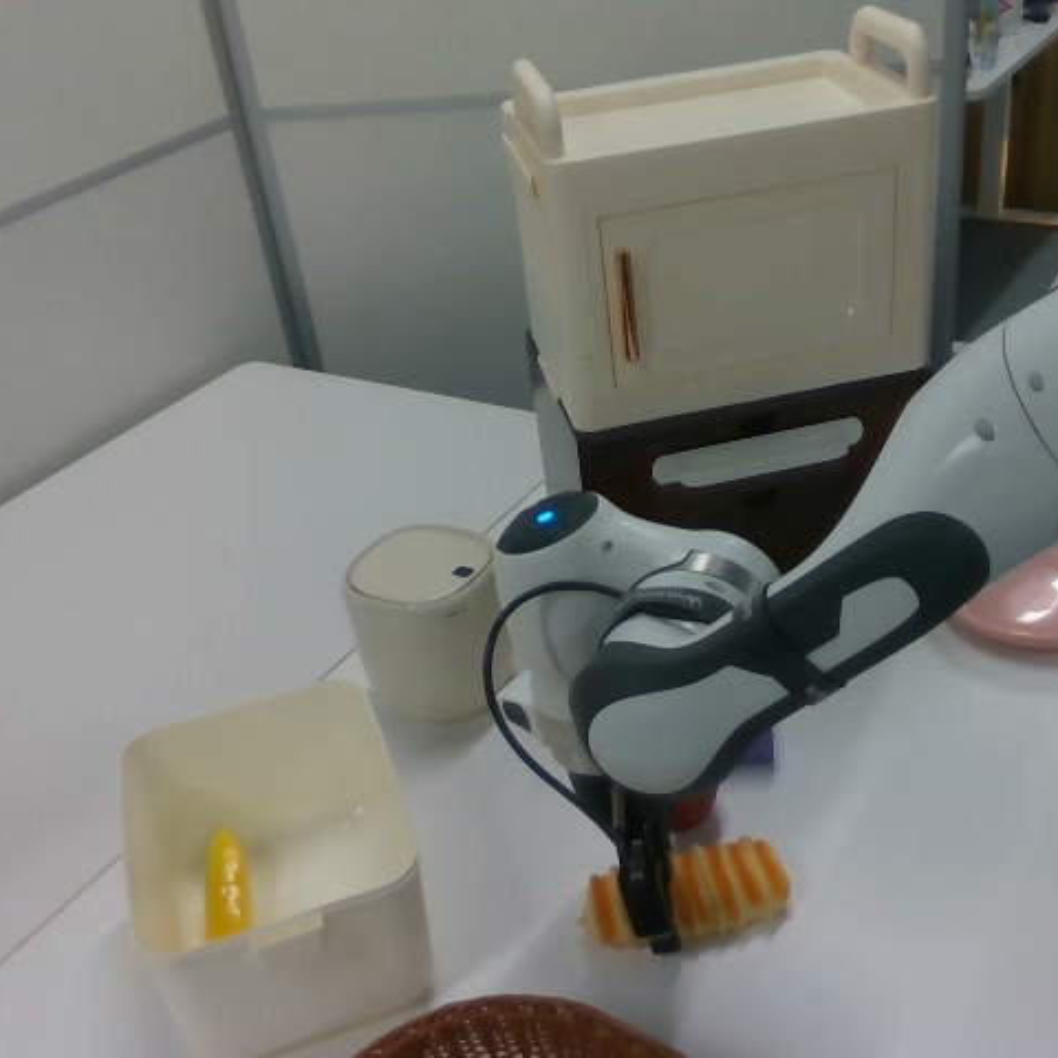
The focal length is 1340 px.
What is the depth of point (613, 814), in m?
0.904
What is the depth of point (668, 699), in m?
0.711
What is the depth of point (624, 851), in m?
0.917
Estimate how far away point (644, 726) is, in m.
0.718
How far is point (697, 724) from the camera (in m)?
0.712
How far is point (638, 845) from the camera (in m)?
0.919
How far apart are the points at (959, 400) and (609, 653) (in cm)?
23.5
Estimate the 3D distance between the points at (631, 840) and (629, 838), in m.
0.003
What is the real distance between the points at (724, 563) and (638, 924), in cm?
27.9
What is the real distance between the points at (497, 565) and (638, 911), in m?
0.265
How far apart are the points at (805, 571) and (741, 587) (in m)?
0.112
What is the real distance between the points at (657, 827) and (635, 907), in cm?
5.9
